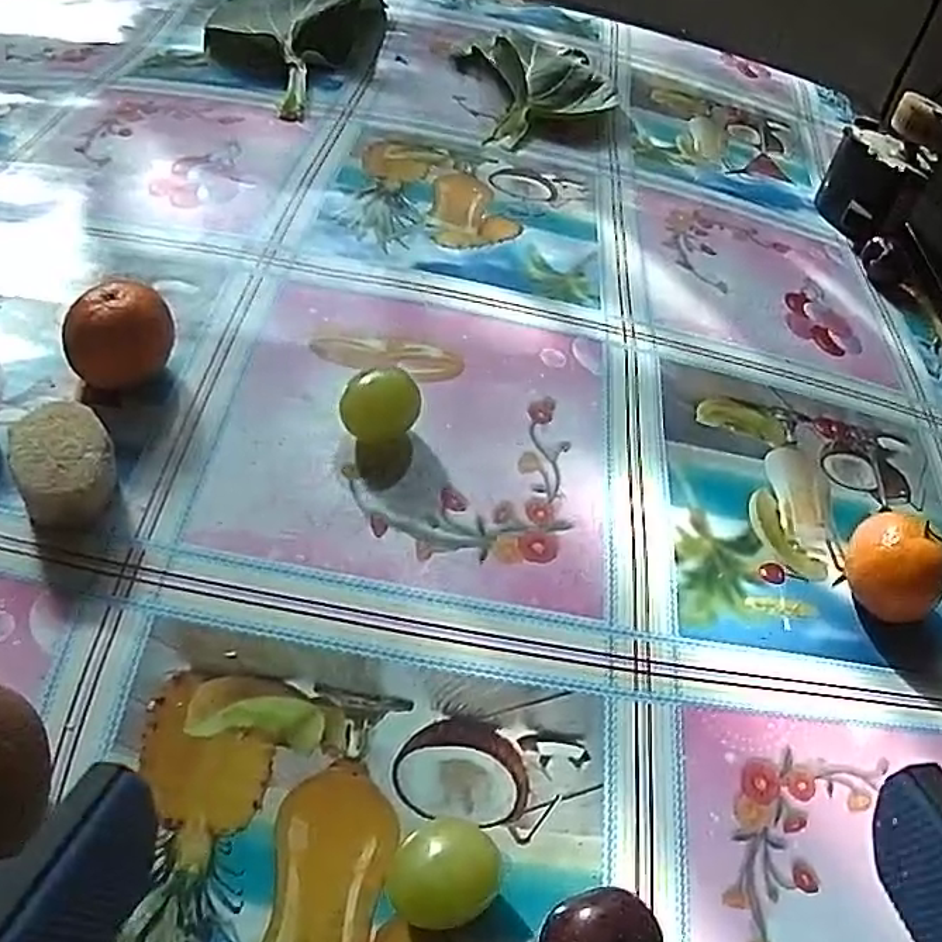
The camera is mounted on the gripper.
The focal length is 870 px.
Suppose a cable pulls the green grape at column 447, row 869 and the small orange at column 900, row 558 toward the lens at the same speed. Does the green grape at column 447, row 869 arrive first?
yes
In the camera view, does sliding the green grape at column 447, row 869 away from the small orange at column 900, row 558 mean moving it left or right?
left
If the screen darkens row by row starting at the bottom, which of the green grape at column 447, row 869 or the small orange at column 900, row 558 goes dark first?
the green grape
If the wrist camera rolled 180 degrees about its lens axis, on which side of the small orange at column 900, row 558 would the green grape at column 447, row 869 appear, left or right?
right
